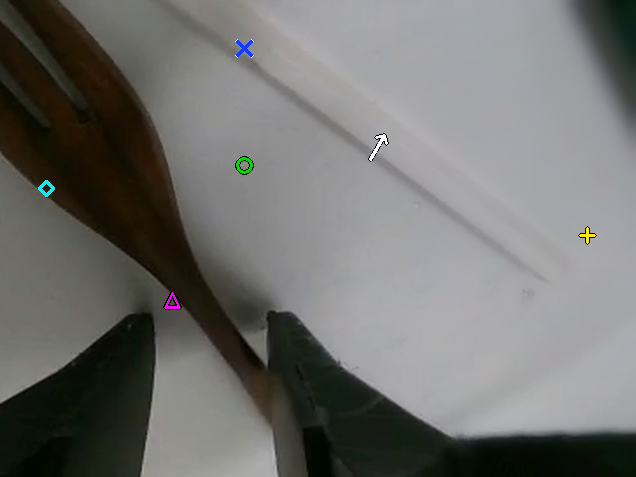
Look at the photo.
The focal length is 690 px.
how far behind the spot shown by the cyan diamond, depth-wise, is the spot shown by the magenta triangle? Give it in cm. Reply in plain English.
Around 3.1 centimeters, I think.
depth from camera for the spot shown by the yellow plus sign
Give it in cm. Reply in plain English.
Somewhere near 15.9 centimeters.
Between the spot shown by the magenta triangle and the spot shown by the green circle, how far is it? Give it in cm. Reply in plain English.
It comes to 3.6 centimeters.
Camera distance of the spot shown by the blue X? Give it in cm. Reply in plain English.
10.9 centimeters, roughly.
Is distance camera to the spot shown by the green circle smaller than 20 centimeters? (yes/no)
yes
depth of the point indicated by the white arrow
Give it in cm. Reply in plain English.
It's about 12.7 centimeters away.
